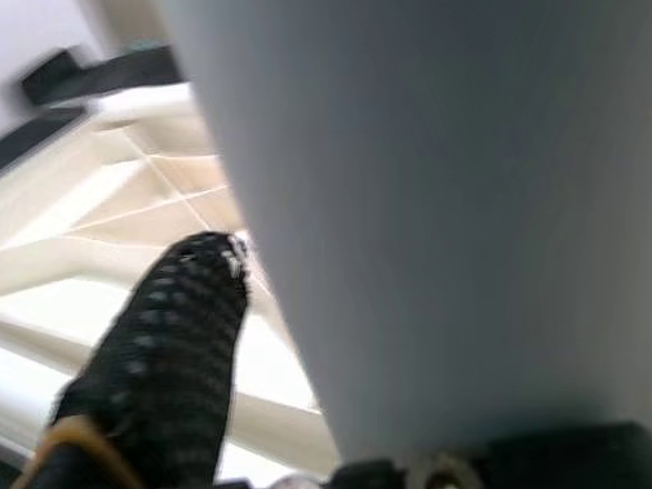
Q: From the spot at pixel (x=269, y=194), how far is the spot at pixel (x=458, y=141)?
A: Just about 1.0 inches.
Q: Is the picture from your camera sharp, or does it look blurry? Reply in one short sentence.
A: The picture looks blurry, especially towards the top left.
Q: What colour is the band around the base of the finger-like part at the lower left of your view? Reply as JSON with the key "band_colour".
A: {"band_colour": "orange-tan"}
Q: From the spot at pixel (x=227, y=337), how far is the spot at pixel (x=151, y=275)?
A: 0.6 inches or so.
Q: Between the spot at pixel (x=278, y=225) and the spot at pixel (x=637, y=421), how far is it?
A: About 1.9 inches, straight-line.
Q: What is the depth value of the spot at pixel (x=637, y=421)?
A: Around 2.5 inches.
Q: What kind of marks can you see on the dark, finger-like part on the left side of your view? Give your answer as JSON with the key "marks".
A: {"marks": "rows of small pale spots"}
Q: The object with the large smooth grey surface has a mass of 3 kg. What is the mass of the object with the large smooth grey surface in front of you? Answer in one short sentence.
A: Its mass is 3 kg.
